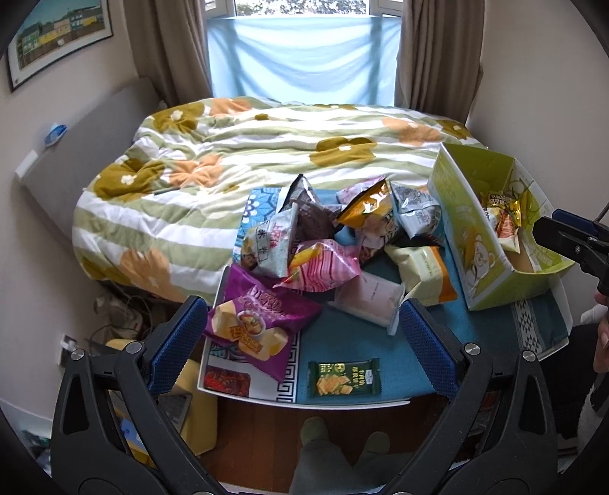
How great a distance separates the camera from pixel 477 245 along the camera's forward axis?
0.282m

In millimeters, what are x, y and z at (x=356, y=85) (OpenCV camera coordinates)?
(344, -970, 1310)

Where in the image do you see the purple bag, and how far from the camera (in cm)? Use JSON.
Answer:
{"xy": [259, 327], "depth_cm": 25.2}

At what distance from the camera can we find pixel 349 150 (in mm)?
858

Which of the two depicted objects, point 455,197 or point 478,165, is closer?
point 455,197

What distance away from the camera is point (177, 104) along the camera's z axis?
47.68 inches

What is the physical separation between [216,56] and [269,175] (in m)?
1.098

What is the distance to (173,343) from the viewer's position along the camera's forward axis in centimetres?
7.4

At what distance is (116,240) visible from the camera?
24.45 inches

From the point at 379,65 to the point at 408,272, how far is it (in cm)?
147.3

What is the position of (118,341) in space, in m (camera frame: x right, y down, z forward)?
(-0.677, 0.396, 0.586)

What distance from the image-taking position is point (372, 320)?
0.988 feet

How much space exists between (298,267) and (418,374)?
226 millimetres

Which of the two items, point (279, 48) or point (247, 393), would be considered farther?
point (279, 48)

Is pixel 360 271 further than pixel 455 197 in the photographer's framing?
No

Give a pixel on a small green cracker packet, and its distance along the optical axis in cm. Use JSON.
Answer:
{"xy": [344, 377], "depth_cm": 26.3}

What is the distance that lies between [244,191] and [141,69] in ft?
4.099

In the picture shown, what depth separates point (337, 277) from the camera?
286mm

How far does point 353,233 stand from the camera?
415mm
